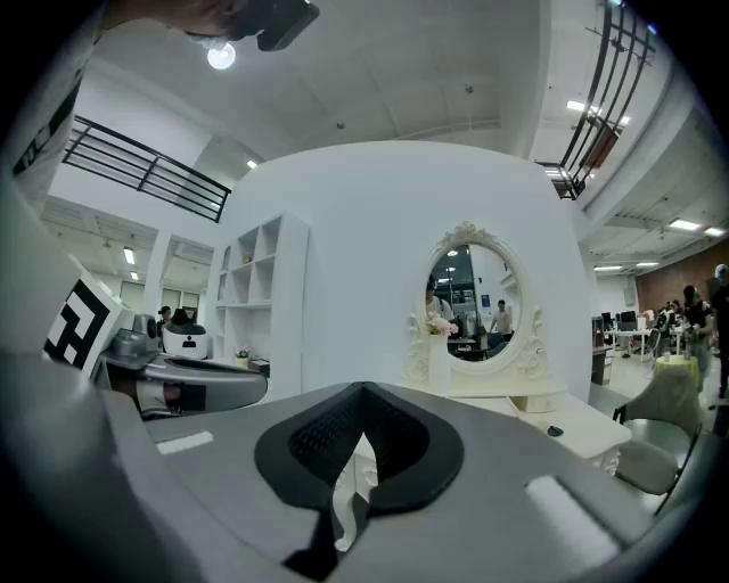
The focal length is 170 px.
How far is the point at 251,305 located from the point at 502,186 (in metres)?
1.737

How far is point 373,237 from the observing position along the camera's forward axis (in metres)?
1.012

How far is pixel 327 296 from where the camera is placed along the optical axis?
42.65 inches

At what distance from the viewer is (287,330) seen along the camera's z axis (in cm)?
101.8

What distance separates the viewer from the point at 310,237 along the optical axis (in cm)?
124.4

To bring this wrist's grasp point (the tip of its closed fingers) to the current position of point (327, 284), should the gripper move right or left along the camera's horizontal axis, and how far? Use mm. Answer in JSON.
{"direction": "left", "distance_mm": 235}

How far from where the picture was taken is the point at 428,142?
994mm

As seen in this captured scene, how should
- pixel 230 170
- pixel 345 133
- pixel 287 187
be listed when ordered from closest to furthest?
1. pixel 287 187
2. pixel 345 133
3. pixel 230 170

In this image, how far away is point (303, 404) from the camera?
0.241 feet

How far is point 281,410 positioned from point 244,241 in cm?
174.7

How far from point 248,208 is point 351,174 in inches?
62.03

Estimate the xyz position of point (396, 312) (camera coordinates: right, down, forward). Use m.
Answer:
(0.166, 0.098, 0.874)

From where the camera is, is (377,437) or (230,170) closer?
(377,437)

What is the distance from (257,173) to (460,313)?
3.200 m

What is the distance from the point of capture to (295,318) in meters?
1.095

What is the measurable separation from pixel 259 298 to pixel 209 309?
3.349 ft

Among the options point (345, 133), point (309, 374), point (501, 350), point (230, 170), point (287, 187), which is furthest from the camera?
point (230, 170)

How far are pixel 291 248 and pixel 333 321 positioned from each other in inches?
22.51

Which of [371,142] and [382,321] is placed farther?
[371,142]

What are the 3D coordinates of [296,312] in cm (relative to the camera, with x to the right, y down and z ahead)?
(-45.8, 12.8, 111.0)

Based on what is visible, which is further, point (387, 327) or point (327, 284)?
point (327, 284)

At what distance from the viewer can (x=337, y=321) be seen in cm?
102.2

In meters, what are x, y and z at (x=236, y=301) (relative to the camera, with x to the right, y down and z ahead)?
(-1.095, 0.065, 1.271)

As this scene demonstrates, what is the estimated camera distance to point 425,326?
2.531 feet

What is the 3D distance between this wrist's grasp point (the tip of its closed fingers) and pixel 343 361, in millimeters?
926

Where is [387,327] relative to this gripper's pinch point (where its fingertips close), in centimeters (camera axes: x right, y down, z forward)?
(12.7, 12.4, 77.5)

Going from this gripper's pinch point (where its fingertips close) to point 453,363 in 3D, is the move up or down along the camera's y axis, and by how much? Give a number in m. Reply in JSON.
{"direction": "down", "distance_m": 0.264}
